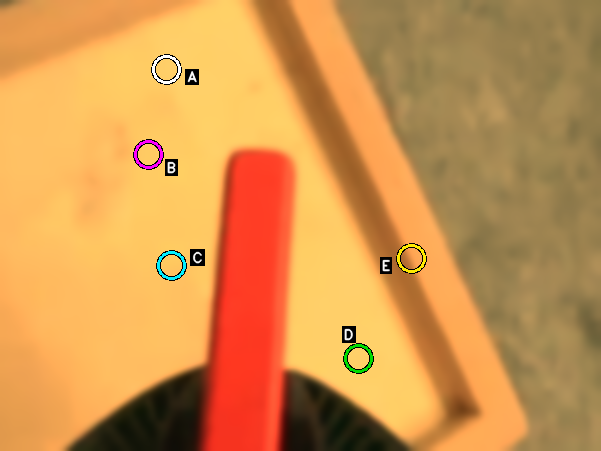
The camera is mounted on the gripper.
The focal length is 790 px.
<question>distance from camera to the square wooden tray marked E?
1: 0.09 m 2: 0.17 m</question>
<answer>2</answer>
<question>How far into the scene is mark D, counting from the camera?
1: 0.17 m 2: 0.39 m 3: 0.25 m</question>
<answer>1</answer>
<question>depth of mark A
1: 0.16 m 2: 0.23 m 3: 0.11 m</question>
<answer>1</answer>
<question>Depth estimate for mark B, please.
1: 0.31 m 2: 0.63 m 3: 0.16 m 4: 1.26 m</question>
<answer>3</answer>
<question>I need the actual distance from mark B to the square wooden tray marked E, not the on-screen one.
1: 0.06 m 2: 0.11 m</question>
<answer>1</answer>
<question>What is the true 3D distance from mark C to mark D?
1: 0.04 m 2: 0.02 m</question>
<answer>1</answer>
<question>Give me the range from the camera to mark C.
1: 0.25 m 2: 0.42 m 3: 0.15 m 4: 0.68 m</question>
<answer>3</answer>
